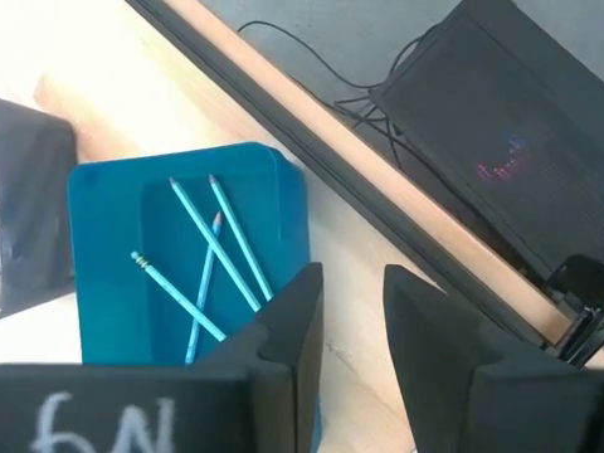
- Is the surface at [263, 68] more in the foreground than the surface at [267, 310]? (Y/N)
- N
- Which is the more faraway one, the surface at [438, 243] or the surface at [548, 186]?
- The surface at [548, 186]
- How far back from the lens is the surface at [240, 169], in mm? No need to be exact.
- 342 mm
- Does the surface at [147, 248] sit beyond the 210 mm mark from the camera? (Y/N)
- Y
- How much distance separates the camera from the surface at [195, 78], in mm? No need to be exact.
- 364 mm
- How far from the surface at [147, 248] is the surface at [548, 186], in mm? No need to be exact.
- 540 mm
